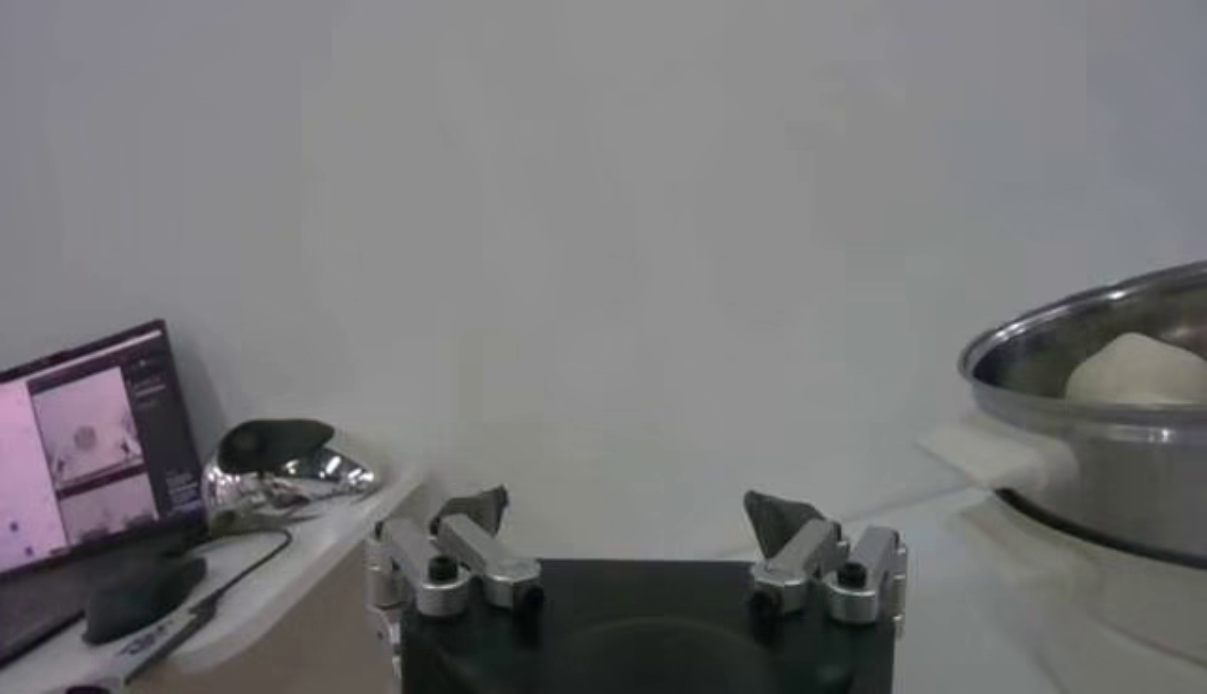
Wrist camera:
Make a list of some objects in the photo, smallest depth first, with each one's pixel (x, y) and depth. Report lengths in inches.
shiny silver black object: [1140, 479]; 11.0 in
black cable: [204, 610]; 17.3 in
black computer mouse: [132, 604]; 18.7 in
shiny silver black object: [261, 470]; 26.8 in
laptop: [100, 468]; 29.4 in

